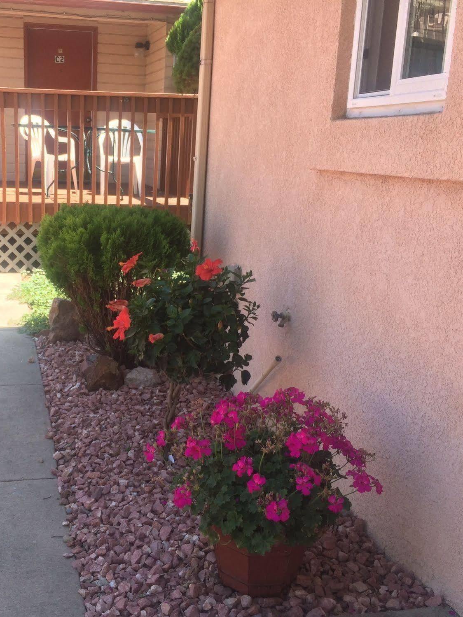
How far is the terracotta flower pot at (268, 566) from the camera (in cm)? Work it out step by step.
Opposite edges: (214, 550), (301, 563)
Physical span: about 31.6 cm
Apparent span = sqrt((301 - 214)^2 + (563 - 550)^2) = 88 px
Focal length: about 700 px
Depth = focal length * physical span / apparent span = 700 * 31.6 / 88 = 251.4 cm
